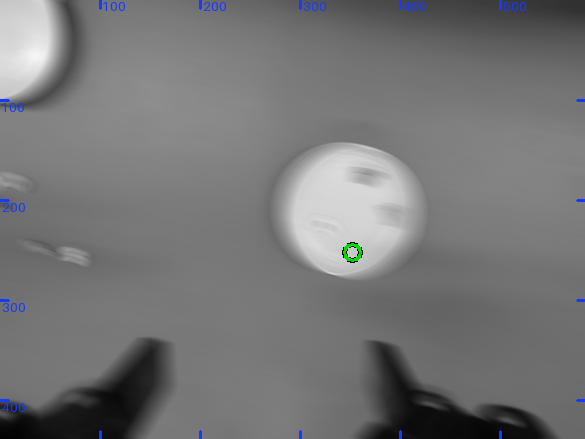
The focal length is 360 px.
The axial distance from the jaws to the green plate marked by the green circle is 38.7cm.
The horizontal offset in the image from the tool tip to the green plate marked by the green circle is 10.4cm to the right.
